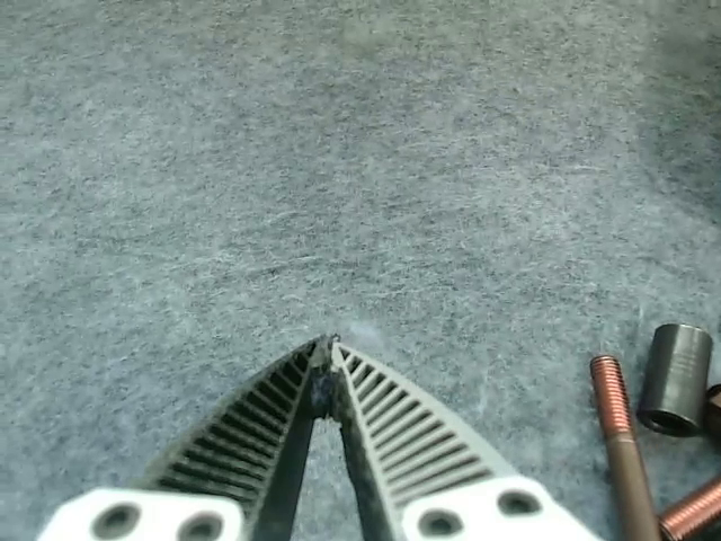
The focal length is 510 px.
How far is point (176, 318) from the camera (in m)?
0.197
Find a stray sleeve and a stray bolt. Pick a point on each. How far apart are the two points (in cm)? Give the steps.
Stray sleeve: at (675, 377), depth ≈ 16.4 cm
Stray bolt: at (617, 440), depth ≈ 16.1 cm
Difference across the image ≈ 2.8 cm
Depth difference = 16.4 - 16.1 = 0.3 cm
Total distance = sqrt(difference across the image^2 + depth difference^2) = sqrt(2.8^2 + 0.3^2) = 2.8 cm
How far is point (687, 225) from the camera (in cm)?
21.1
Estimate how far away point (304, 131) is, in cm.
24.8
